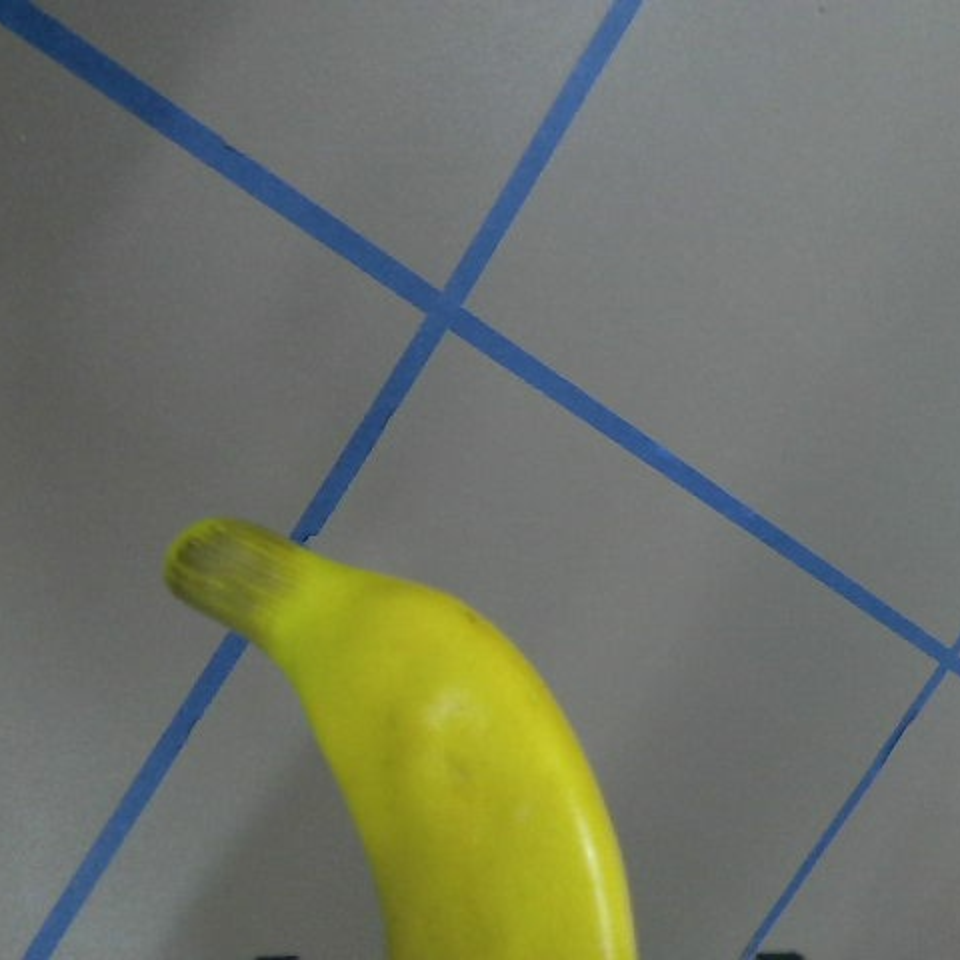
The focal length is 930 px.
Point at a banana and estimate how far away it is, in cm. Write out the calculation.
Position in the image: (449, 745)
Endpoints: (339, 785), (533, 670)
Apparent size = √((533 - 339)² + (785 - 670)²) = 226 px
True size ≈ 3.7 cm
Distance from the camera = focal length · true size / apparent size = 930 · 3.7 / 226 = 15.2 cm
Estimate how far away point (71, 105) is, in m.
0.283
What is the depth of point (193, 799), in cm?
37.7
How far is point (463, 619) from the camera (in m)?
0.155
